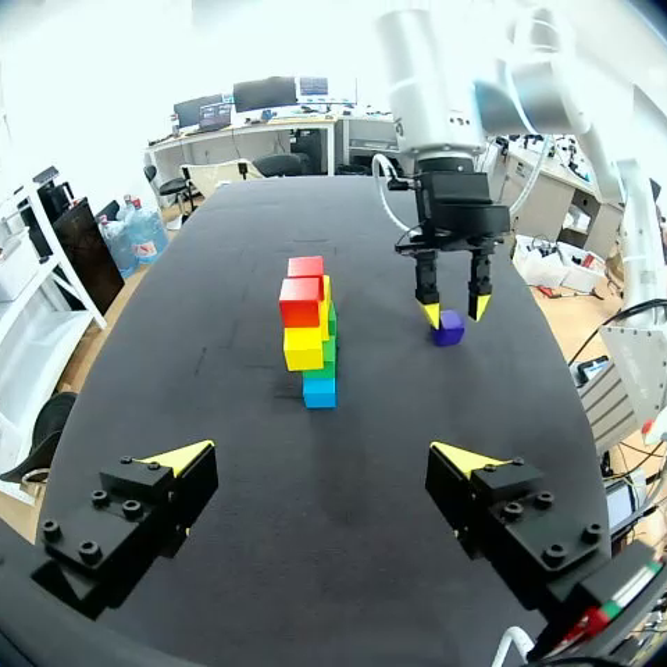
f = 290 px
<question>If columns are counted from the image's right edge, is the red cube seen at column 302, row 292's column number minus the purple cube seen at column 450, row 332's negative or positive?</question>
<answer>positive</answer>
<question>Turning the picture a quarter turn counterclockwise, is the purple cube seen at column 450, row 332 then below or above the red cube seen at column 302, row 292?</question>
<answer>above</answer>
